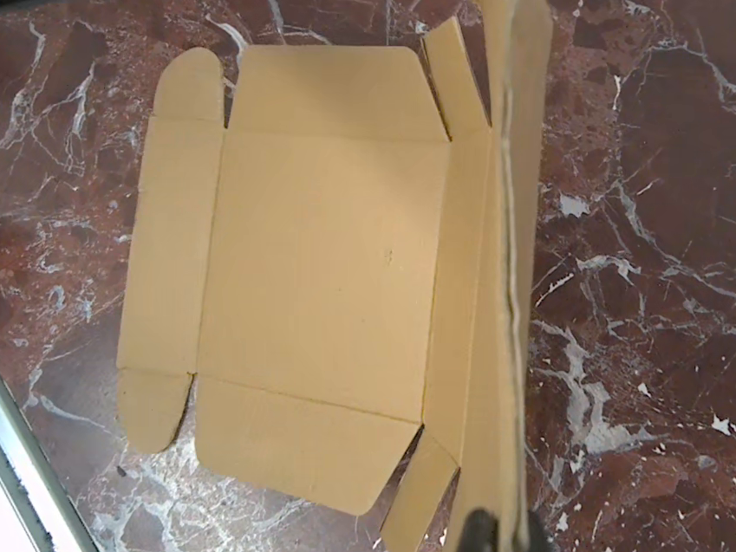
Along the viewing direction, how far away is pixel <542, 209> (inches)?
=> Around 15.1 inches.
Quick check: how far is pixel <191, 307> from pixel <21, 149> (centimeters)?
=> Around 18.5 centimeters.
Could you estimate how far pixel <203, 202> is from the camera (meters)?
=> Around 0.384 meters.
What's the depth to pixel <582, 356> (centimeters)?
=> Around 35.7 centimeters.
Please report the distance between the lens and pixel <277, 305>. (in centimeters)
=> Around 35.9 centimeters.
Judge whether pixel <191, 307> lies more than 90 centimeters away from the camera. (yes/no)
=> No.
